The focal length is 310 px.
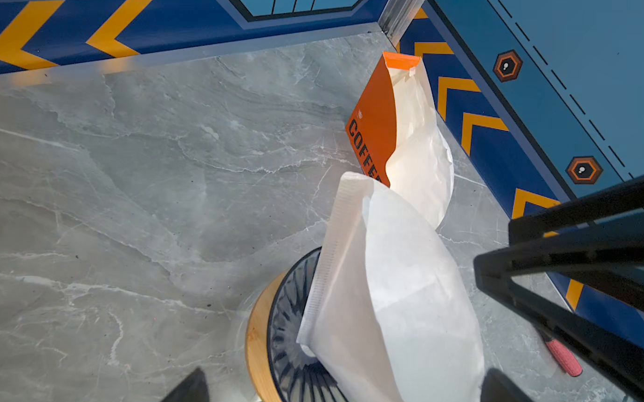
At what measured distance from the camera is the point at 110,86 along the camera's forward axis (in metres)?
0.37

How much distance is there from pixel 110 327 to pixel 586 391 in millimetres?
610

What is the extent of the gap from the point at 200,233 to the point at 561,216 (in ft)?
1.02

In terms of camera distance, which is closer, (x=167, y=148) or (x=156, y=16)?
(x=167, y=148)

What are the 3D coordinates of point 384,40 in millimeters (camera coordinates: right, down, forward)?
(117, -278, 578)

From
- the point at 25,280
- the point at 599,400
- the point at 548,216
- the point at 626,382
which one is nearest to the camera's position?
the point at 626,382

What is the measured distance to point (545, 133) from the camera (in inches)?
19.14

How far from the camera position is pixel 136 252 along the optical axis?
312mm

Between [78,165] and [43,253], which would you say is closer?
[43,253]

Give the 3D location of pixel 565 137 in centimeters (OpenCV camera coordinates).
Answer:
(38.4, -9.3, 46.6)

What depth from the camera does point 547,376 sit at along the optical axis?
413mm

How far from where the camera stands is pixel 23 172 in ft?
1.01

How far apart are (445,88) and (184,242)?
0.53 meters

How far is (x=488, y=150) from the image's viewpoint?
57.4 centimetres

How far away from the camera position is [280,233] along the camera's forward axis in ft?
1.20

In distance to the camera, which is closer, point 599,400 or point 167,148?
point 167,148

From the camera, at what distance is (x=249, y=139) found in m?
0.40

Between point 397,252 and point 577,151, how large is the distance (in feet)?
1.63

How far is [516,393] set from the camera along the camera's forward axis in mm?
76

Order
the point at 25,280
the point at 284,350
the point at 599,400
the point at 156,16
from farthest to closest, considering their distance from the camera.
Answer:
the point at 599,400 > the point at 156,16 > the point at 25,280 > the point at 284,350

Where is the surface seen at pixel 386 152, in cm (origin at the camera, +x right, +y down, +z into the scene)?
(7.9, -5.5, 37.9)

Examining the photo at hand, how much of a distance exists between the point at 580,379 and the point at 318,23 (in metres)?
0.67

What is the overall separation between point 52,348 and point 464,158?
562mm
